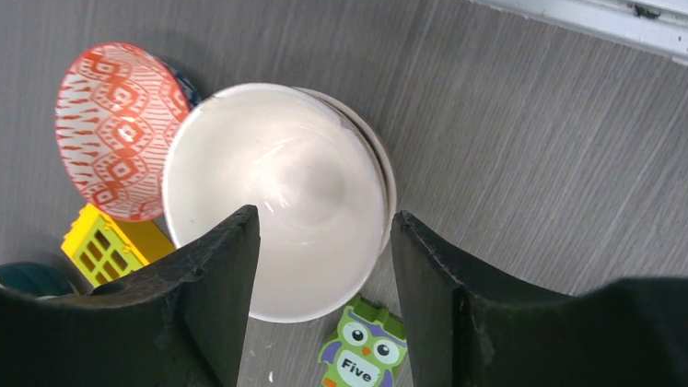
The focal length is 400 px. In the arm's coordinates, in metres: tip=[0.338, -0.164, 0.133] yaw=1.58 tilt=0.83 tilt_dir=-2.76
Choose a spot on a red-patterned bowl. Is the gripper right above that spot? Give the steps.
Red-patterned bowl: pixel (121, 108)
Spot straight below the gripper: (392, 179)
Error right in the picture: about -0.202 m
Error up in the picture: about 0.046 m
Picture right, in the arm's axes = (cos(yaw), sin(yaw)) = (cos(1.58), sin(1.58)) = (-0.009, 1.000)
Picture up, in the arm's axes = (-sin(yaw), cos(yaw)) = (-1.000, -0.009)
Move = error right * picture right + error up * picture up = -0.202 * (-0.009, 1.000) + 0.046 * (-1.000, -0.009) = (-0.044, -0.202) m
New position = tip + move = (0.338, -0.164) + (-0.044, -0.202) = (0.294, -0.366) m
Distance to move = sqrt((-0.044)^2 + (-0.202)^2) = 0.207 m
Lined up (within 0.02 m)? 0.207 >= 0.02, so no
